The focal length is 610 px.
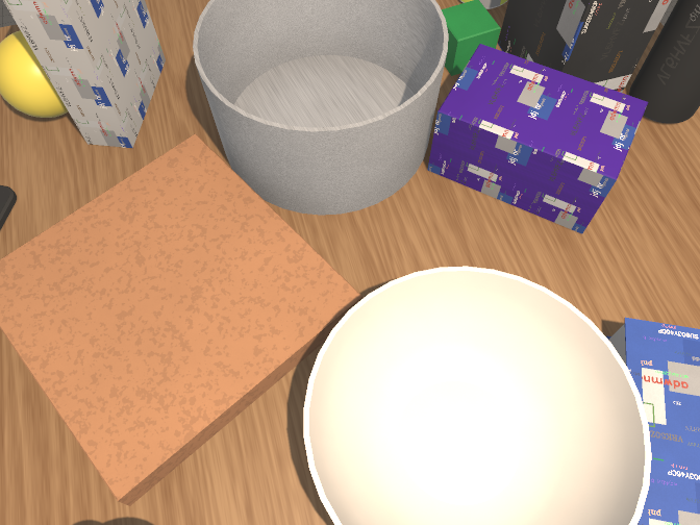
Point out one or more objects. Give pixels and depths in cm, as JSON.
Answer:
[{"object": "box", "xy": [533, 136], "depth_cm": 39.8}, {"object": "bowl", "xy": [474, 409], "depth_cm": 37.4}, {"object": "cube", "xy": [468, 33], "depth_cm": 48.4}]

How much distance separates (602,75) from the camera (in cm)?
46.5

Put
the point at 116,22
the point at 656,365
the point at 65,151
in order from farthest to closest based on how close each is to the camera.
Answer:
the point at 65,151, the point at 116,22, the point at 656,365

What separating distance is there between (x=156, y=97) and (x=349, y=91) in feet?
0.53

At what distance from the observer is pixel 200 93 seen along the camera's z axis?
19.98 inches

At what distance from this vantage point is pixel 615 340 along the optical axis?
0.39m

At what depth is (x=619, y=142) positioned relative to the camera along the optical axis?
1.296ft

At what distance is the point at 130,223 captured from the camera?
41.8cm

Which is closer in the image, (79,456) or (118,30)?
(79,456)

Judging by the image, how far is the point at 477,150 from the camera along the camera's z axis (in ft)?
1.38

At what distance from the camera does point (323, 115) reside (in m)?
0.49

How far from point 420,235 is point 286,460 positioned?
181mm

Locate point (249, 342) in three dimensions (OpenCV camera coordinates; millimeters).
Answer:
(-62, 50, 375)

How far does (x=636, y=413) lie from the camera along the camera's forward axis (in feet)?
1.05

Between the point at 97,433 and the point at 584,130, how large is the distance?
356mm

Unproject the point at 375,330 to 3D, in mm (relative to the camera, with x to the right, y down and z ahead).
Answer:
(15, 41, 367)

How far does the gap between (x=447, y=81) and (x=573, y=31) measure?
0.385 ft

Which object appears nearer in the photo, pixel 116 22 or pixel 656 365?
pixel 656 365
